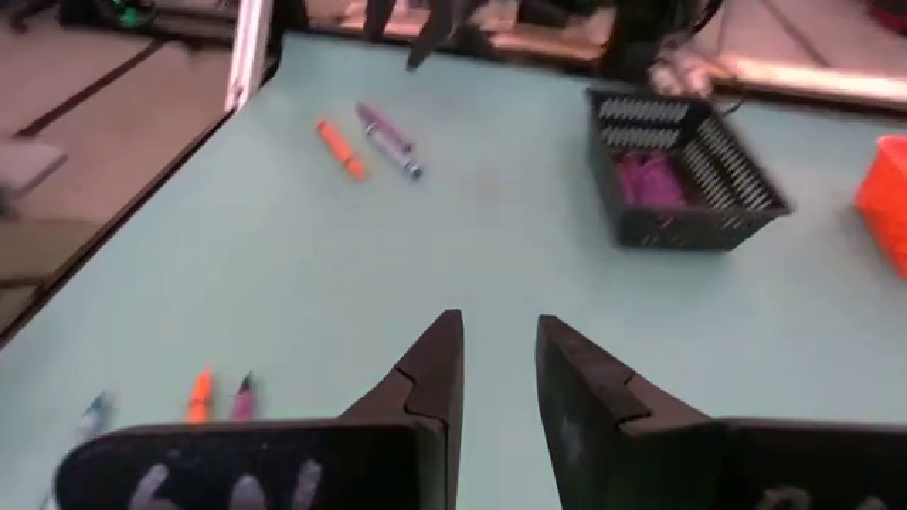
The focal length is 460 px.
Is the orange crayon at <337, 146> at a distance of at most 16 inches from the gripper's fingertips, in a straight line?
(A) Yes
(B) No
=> (A)
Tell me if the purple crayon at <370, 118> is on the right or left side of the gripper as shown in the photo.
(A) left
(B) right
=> (A)
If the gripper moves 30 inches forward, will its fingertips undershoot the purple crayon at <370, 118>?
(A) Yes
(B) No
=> (B)
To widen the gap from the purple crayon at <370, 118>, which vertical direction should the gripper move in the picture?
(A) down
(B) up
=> (A)
